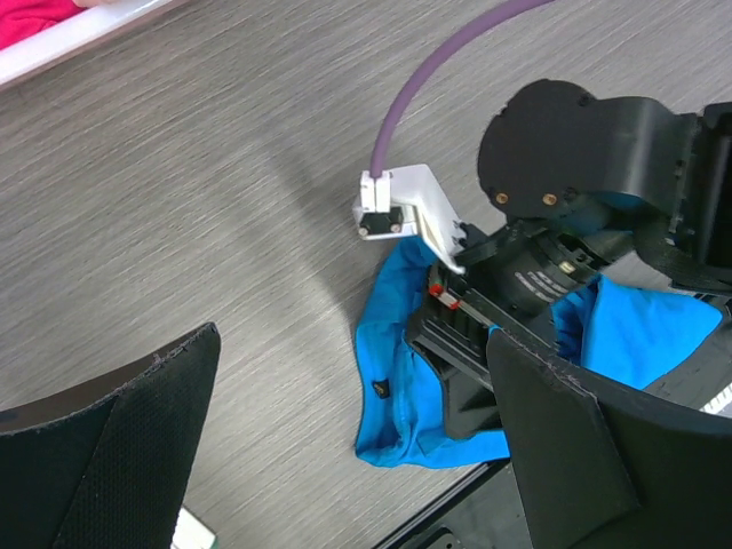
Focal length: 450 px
I need to move sideways to line up with the teal-blue t-shirt near (395, 332), and the move is 3.0 cm right.
Only counting the approach direction, the teal-blue t-shirt near (395, 332) is forward of the fingertip plane by 14.4 cm.
